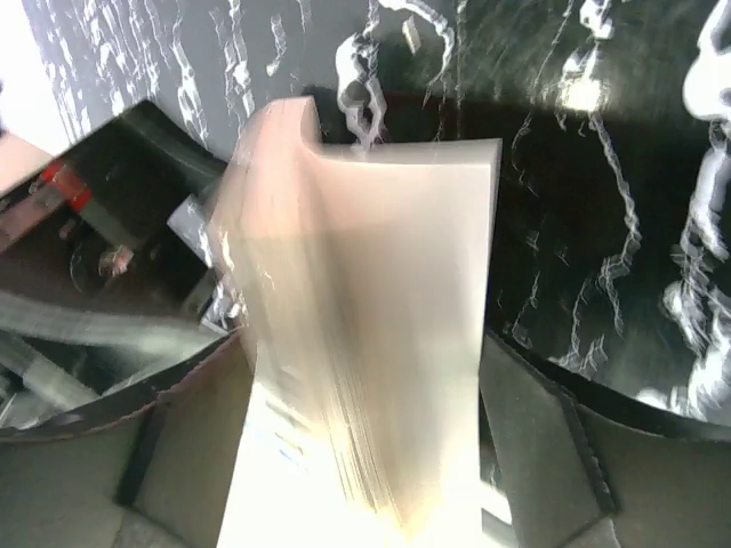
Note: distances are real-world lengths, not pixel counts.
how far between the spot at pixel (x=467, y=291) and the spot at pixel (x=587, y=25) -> 80 millimeters
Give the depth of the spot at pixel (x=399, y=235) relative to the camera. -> 131 millimeters
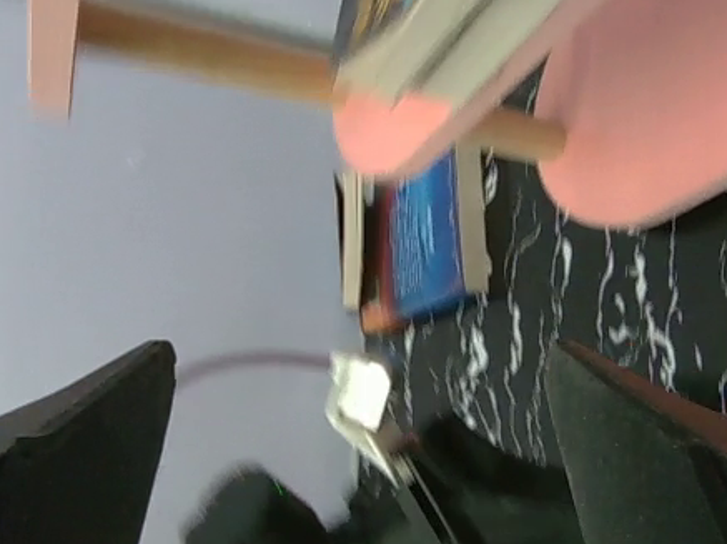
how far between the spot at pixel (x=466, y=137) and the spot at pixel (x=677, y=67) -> 130 millimeters
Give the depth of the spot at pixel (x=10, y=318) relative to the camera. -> 704 millimeters
